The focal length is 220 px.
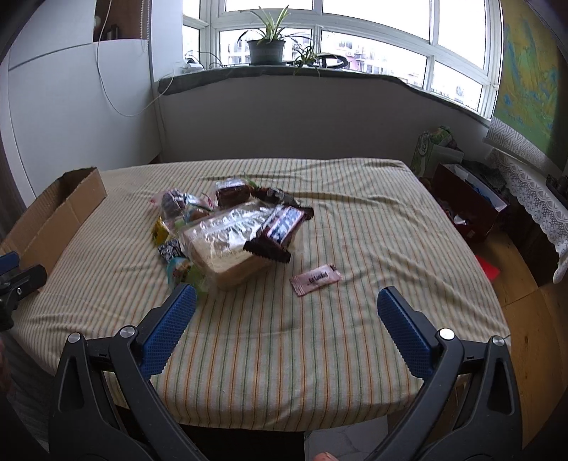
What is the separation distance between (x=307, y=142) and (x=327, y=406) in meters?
0.81

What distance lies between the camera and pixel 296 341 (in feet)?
0.55

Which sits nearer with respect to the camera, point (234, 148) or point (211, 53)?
point (234, 148)

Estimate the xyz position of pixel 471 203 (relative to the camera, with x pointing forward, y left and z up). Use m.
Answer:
(0.538, -0.630, 0.070)

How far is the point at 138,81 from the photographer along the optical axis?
540 mm

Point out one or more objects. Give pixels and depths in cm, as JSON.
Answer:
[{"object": "chocolate bar", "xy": [280, 227], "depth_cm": 19.1}, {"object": "striped worktop", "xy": [373, 220], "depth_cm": 29.1}, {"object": "bagged bread", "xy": [227, 248], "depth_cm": 20.0}]

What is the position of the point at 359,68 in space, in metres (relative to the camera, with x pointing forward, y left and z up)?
(1.192, -0.520, 1.097)

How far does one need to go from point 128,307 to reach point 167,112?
2.687 feet

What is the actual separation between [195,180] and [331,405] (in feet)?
1.24

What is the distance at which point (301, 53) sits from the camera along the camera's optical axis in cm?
55.9

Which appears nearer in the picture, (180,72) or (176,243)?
(176,243)

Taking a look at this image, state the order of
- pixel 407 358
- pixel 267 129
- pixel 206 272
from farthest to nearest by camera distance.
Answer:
1. pixel 267 129
2. pixel 206 272
3. pixel 407 358

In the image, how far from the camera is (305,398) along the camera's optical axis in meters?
0.13

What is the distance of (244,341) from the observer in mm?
164

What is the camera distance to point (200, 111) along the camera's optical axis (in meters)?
0.71

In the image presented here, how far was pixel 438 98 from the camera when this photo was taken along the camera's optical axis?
0.62 m

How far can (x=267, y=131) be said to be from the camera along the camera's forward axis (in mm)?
766

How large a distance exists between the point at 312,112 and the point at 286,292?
2.314ft
